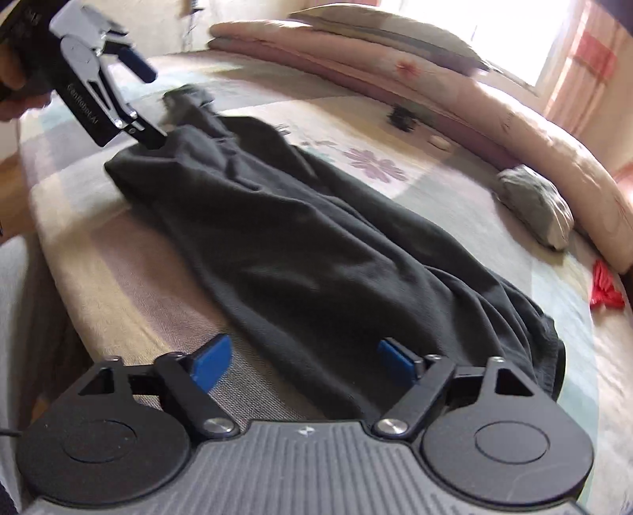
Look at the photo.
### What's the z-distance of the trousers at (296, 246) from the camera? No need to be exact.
about 24 cm

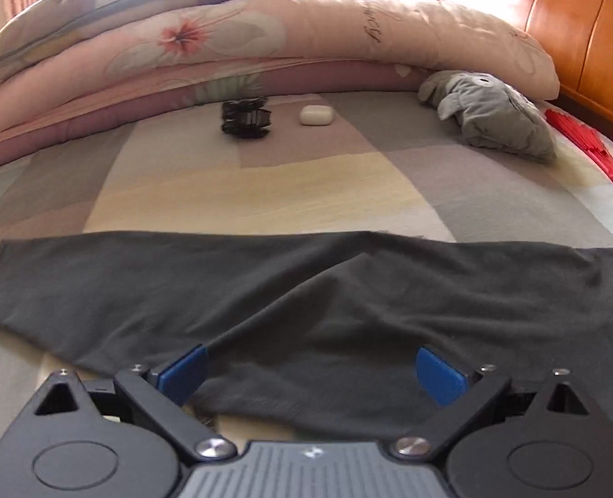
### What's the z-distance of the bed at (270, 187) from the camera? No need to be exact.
about 34 cm

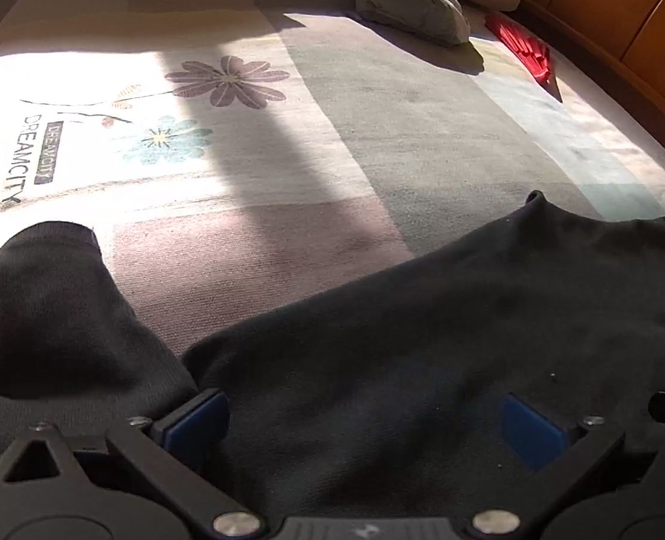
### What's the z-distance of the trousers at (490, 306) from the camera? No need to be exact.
about 23 cm

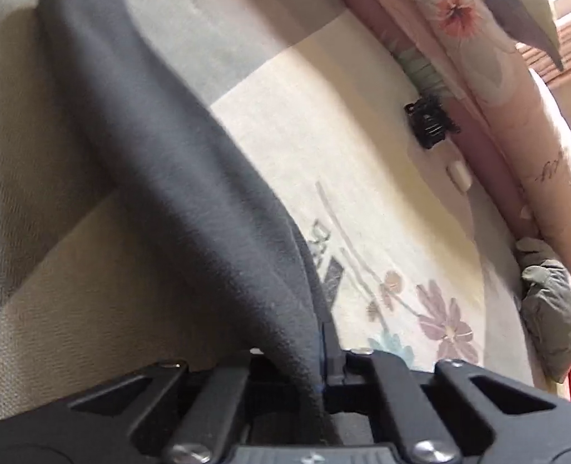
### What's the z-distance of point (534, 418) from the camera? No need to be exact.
about 6 cm

